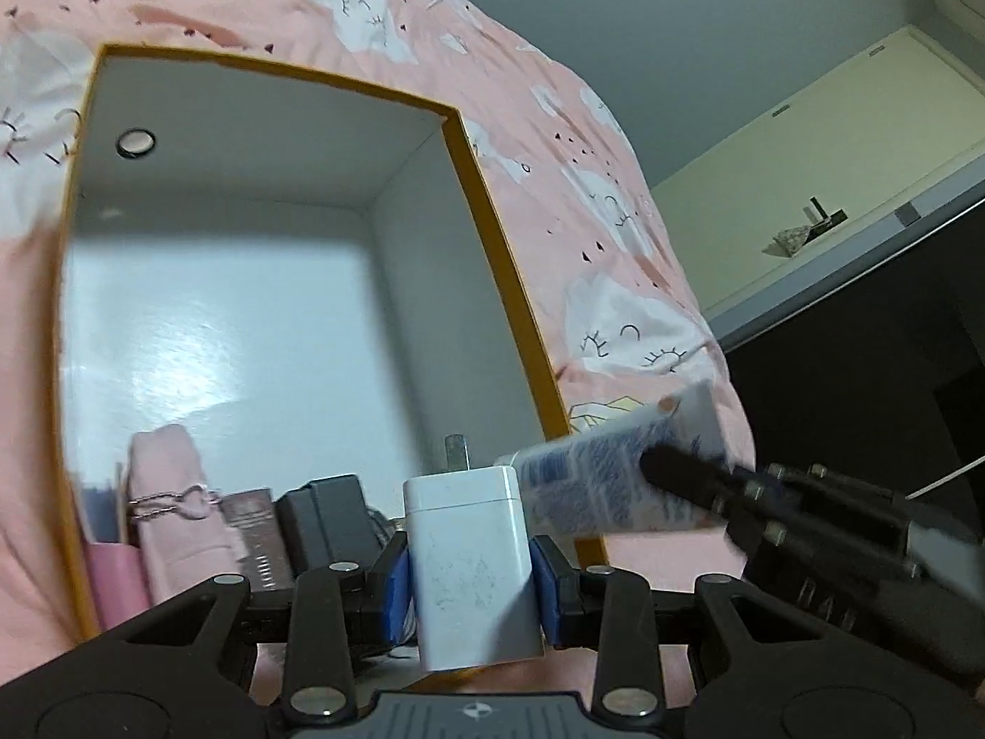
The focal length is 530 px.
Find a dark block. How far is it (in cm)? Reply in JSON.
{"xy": [327, 525], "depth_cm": 20.9}
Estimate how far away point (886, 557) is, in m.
0.123
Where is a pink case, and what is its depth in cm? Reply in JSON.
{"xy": [173, 521], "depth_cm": 16.2}
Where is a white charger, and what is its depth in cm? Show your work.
Location: (471, 571)
Opposite edges: (460, 470), (483, 666)
Size in pixels = sqrt((483 - 460)^2 + (666 - 470)^2) = 197 px
Real size: about 5.0 cm
Depth = focal length * real size / size in pixels = 530 * 5.0 / 197 = 13.5 cm
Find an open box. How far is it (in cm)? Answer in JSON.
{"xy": [515, 315], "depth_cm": 27.1}
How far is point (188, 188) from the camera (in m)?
0.276
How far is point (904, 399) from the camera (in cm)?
147.4
